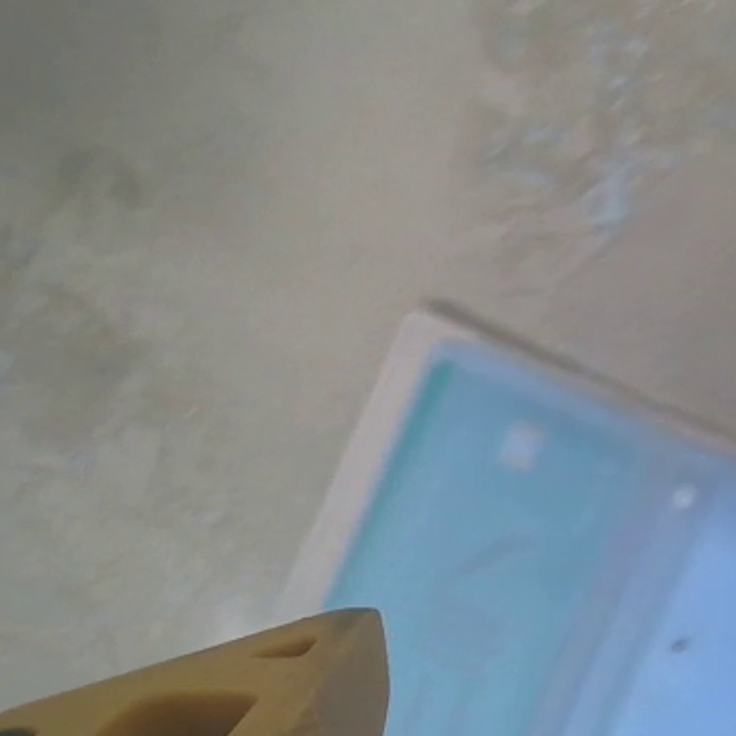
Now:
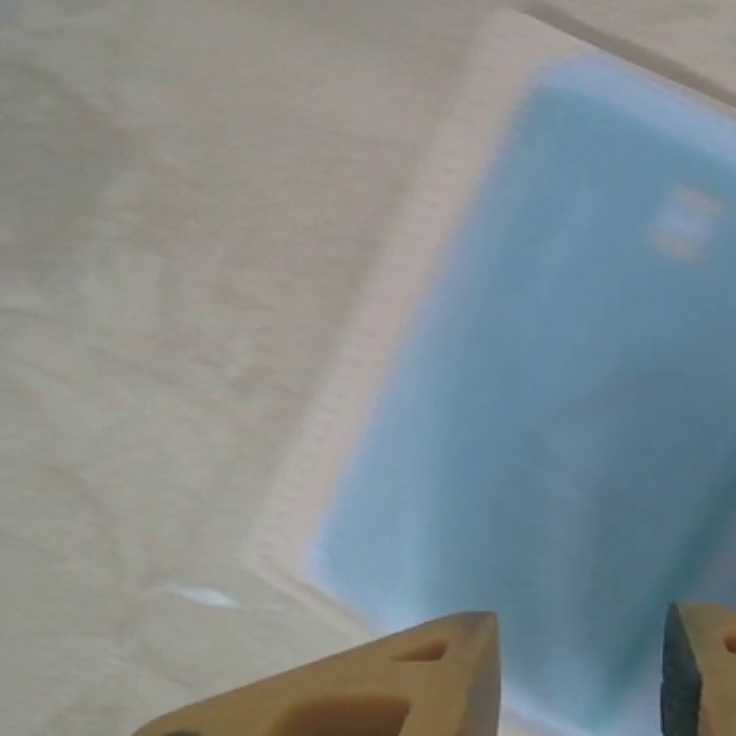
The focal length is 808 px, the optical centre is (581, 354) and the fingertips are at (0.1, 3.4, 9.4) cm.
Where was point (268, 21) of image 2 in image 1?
[247, 273]
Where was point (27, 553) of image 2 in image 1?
[39, 653]
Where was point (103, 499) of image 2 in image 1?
[104, 611]
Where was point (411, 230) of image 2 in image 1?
[359, 450]
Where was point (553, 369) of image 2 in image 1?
[445, 538]
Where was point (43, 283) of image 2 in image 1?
[67, 447]
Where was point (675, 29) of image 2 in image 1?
[517, 303]
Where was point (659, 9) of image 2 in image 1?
[508, 290]
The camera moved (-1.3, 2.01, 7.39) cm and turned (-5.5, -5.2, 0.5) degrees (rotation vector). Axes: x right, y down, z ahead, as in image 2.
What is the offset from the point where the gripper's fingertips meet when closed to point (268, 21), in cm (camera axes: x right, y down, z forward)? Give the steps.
Same point in image 1: (247, 273)
Lens distortion: small
Corrected for the turn = (247, 273) rotated by (5.5, 5.2, -0.5) degrees = (325, 200)
Parallax in y = 200 − 21 = 179 px
Pixels from centre = 200 − 354 = -154 px
Depth = (focal length × move down − pixels from centre × move ahead) / parallax = (808 × 2.01 − (-154) × 7.39) / 179 = (1624.08 − (-1138.06)) / 179 = 2762.14 / 179 = 15.4 cm
Right of the camera = (x − centre x) × depth / focal length = (268 − 581) × 15.4 / 808 = -6.0 cm
Down from the camera = (y − centre y) × depth / focal length = (21 − 354) × 15.4 / 808 = -6.3 cm
From the fingertips = (right, down, depth) − fingertips = (-6.0, -6.3, 15.4) − (0.1, 3.4, 9.4) = (-6.1, -9.7, 6.0) cm
Between the fingers? no
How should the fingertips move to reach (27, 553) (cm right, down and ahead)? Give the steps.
Same point in image 1: (39, 653)
Lens distortion: small
Corrected for the turn = (39, 653) rotated by (5.5, 5.2, -0.5) degrees = (155, 558)
Parallax in x = 155 − 27 = 128 px
Pixels from centre = 155 − 581 = -426 px
Depth = (focal length × move right − pixels from centre × move ahead) / parallax = (808 × (-1.3) − (-426) × 7.39) / 128 = (-1050.4 − (-3148.14)) / 128 = 2097.74 / 128 = 16.4 cm
Right of the camera ≈ -11.4 cm
Down from the camera ≈ 4.1 cm
From the fingertips = (right, down, depth) − fingertips = (-11.4, 4.1, 16.4) − (0.1, 3.4, 9.4) = (-11.5, 0.7, 7.0) cm
Between the fingers? no
